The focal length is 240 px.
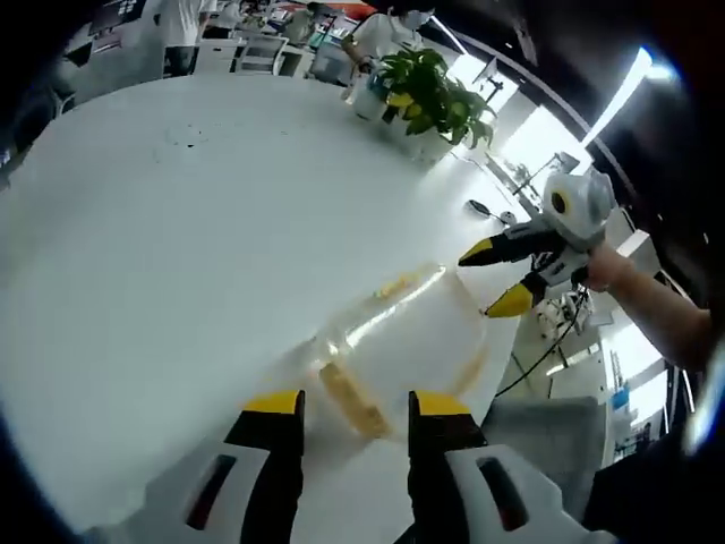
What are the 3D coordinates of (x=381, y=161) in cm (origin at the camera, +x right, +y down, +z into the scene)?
(5.0, -27.7, 51.2)

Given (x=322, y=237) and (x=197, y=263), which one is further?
(x=322, y=237)

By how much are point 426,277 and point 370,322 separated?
0.14 meters

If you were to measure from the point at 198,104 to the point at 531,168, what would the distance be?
5022mm

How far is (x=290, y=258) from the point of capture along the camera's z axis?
257 millimetres

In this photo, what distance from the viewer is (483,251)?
0.834 feet

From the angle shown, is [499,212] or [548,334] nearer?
[499,212]

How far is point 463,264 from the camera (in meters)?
0.27

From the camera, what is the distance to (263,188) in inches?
11.58

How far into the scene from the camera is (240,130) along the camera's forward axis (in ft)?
1.14

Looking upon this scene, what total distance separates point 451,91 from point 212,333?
0.69 metres

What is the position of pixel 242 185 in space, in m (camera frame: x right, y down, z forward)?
(-0.159, -0.129, 0.281)

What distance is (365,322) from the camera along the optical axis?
0.852 ft

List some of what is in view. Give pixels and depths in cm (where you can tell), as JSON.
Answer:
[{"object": "potted green plant", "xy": [432, 98], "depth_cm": 46.6}, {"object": "white table", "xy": [170, 248], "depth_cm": 19.0}, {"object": "clear plastic container", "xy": [414, 334]}]

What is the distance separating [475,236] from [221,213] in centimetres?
54.1

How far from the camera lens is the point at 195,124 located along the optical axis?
304 millimetres

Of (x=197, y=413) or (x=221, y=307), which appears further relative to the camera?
(x=221, y=307)

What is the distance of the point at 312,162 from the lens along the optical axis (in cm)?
38.1
